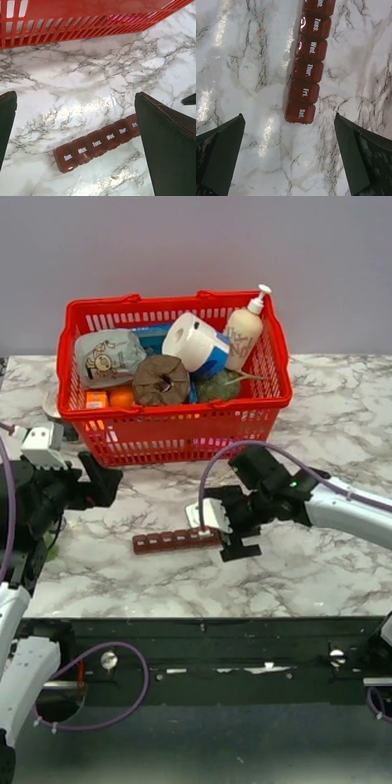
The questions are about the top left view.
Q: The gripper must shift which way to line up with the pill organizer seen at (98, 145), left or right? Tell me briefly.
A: Looks like right.
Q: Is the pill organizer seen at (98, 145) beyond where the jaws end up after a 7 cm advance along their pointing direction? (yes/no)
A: no
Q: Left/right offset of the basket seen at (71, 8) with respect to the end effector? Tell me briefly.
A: Something like 1.0 cm to the left.
